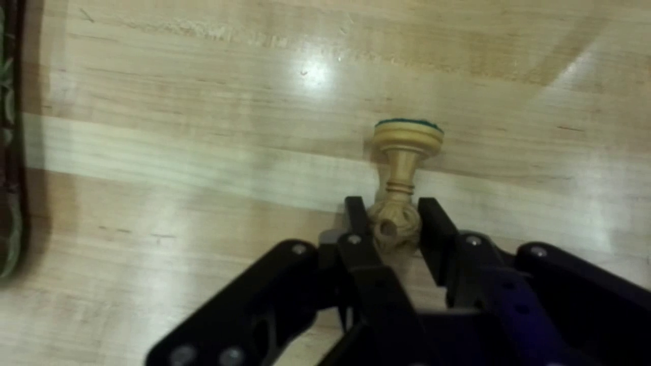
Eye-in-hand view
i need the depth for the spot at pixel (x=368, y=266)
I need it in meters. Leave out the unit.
0.11
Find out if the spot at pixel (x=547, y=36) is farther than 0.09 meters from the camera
Yep.
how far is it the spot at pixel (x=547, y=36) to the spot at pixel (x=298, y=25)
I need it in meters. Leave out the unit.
0.13
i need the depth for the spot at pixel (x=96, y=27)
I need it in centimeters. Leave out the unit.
19
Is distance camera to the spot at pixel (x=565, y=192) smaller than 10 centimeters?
Nope.
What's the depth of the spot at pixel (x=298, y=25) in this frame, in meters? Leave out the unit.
0.19
